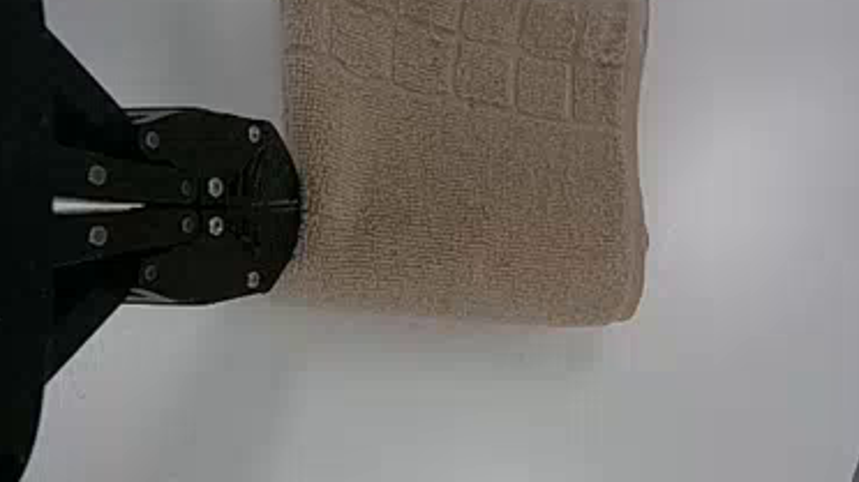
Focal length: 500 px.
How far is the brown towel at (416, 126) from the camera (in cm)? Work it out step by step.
Physical size ≈ 16.4 cm
Edge pixels: (287, 126), (636, 126)
Apparent size = 636 - 287 = 349 px
Distance from the camera = focal length * physical size / apparent size = 500 * 16.4 / 349 = 23.5 cm
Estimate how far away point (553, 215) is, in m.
0.233
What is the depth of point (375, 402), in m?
0.236
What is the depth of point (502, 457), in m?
0.253
